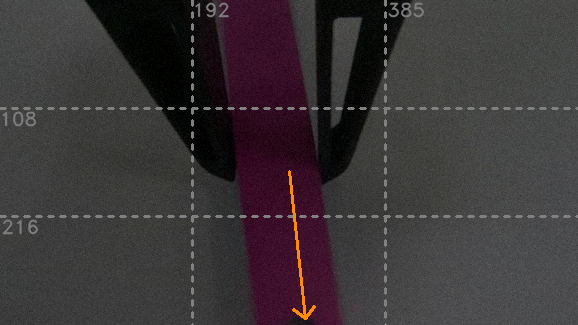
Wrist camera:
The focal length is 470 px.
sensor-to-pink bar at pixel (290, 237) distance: 0.110 m
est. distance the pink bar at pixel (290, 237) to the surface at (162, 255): 0.036 m
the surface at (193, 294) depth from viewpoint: 0.120 m
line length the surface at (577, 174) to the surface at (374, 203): 0.057 m
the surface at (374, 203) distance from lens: 0.125 m
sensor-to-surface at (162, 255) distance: 0.123 m
